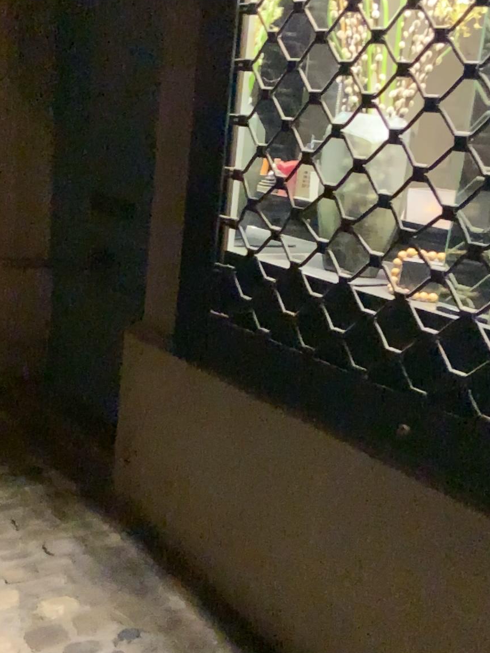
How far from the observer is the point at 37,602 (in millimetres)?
2183

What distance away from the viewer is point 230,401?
228cm

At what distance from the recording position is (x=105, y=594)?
88.8 inches

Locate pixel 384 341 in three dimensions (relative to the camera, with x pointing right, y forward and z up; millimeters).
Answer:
(283, 1868, -32)

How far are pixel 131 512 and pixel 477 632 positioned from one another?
1.24 meters

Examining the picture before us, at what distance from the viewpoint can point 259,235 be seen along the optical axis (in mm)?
2243

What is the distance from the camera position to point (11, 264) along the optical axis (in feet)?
11.7

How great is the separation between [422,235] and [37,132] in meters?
2.04

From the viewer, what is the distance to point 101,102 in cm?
312

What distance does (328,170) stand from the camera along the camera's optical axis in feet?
6.44

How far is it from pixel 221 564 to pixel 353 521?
1.76 feet

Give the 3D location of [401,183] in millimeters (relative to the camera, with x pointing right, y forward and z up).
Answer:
(310, 1843, 284)

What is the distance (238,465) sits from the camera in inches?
89.0

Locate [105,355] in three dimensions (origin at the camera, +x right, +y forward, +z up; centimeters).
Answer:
(-48, 313, -10)

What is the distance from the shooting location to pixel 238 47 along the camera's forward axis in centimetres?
216
